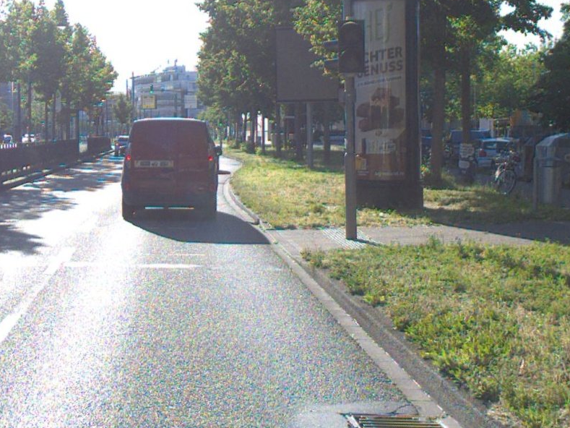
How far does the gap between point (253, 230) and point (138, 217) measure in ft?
10.9

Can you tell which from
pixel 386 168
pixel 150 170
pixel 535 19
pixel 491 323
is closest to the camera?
pixel 491 323

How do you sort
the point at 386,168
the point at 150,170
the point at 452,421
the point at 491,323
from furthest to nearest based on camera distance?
the point at 386,168, the point at 150,170, the point at 491,323, the point at 452,421

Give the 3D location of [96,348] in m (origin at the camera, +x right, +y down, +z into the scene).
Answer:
(-1.43, 0.97, 8.82)

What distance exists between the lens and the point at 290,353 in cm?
880

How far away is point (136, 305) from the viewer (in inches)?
432

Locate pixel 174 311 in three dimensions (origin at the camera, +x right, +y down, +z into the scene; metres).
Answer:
(-1.02, 0.86, 10.77)

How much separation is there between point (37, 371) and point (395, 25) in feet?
53.2

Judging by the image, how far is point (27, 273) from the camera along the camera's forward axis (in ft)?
43.8

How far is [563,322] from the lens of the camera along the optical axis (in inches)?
356

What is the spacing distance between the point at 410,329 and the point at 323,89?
3520cm

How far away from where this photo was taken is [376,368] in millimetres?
8420

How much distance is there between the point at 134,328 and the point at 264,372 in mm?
2010

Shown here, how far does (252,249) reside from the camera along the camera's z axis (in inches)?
655

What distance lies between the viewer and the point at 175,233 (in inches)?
754

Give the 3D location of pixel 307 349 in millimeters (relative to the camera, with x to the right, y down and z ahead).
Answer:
(166, 967, 8880)

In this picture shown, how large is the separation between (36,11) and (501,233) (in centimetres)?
3392

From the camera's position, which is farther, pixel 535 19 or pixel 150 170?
pixel 535 19

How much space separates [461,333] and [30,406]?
3209 mm

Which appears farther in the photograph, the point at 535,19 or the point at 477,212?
the point at 535,19

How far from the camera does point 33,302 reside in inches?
438

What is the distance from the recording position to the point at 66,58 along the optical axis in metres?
48.2

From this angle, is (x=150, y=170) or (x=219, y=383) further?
(x=150, y=170)
